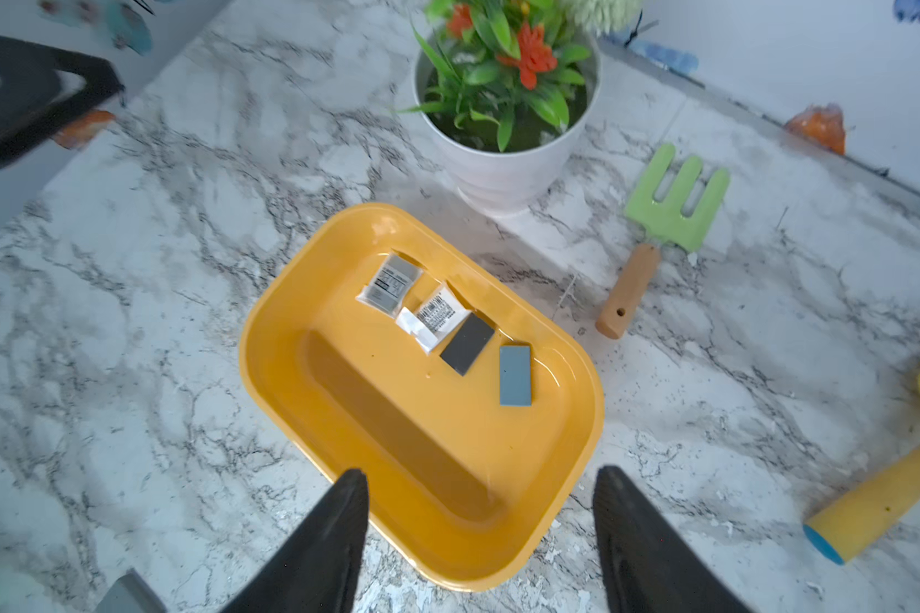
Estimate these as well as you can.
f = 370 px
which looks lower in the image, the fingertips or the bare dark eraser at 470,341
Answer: The fingertips
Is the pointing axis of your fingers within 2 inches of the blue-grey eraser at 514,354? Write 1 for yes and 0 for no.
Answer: 0
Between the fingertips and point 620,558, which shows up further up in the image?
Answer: The fingertips
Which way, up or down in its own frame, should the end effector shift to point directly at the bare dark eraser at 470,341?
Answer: Down
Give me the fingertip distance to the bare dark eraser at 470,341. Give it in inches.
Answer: Approx. 8.5 inches
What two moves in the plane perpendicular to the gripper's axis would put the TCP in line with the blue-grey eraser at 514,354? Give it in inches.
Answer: Right: 1.3 inches, then down: 3.9 inches
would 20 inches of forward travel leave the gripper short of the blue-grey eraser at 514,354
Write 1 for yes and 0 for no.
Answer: 0
